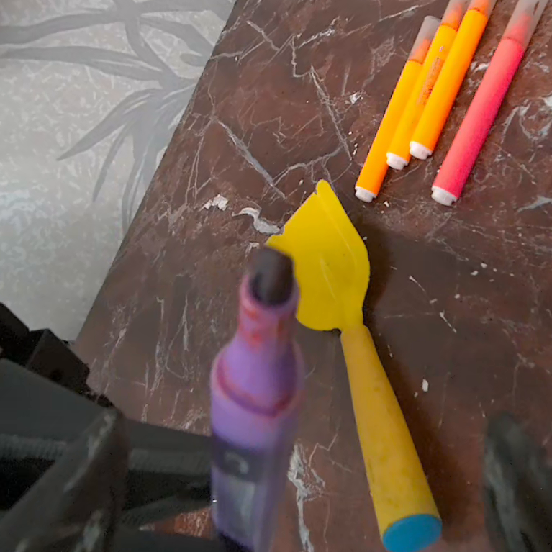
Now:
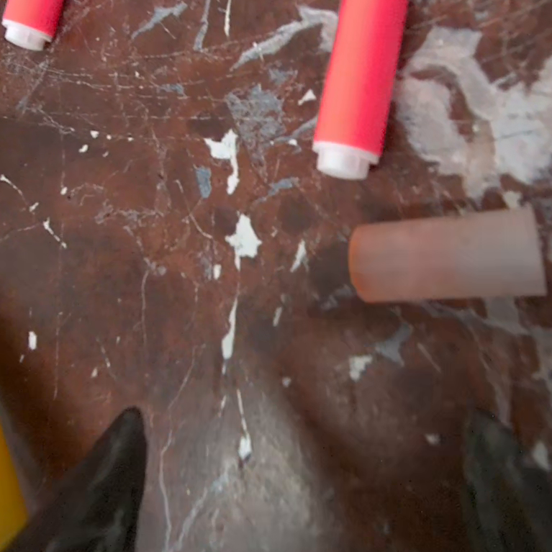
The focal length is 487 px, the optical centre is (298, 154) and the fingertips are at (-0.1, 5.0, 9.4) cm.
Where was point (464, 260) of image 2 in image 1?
out of view
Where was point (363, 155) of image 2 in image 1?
out of view
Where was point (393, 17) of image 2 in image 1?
out of view
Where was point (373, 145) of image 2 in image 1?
out of view
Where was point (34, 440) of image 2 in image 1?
[421, 449]
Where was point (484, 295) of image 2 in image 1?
out of view
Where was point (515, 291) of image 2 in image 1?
out of view
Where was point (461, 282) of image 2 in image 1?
out of view
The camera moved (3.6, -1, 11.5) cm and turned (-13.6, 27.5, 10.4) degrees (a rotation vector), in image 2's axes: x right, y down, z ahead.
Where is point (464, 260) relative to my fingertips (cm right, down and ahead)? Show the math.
In image 1: out of view, so can't triangulate
Estimated depth ~ 9.3 cm
Right of the camera = (x - centre x) * depth / focal length = (464 - 298) * 9.3 / 487 = 3.2 cm
Down from the camera = (y - centre y) * depth / focal length = (260 - 154) * 9.3 / 487 = 2.0 cm
From the fingertips = (right, down, depth) - fingertips = (3.2, 2.0, 9.3) - (-0.1, 5.0, 9.4) = (3.3, -3.0, -0.1) cm
Would closing now pinch that exact spot? no
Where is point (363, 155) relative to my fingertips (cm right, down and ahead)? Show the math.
In image 1: out of view, so can't triangulate
Estimated depth ~ 10.6 cm
Right of the camera = (x - centre x) * depth / focal length = (363 - 298) * 10.6 / 487 = 1.4 cm
Down from the camera = (y - centre y) * depth / focal length = (155 - 154) * 10.6 / 487 = 0.0 cm
From the fingertips = (right, down, depth) - fingertips = (1.4, 0.0, 10.6) - (-0.1, 5.0, 9.4) = (1.5, -5.0, 1.2) cm
Would closing now pinch that exact spot? no
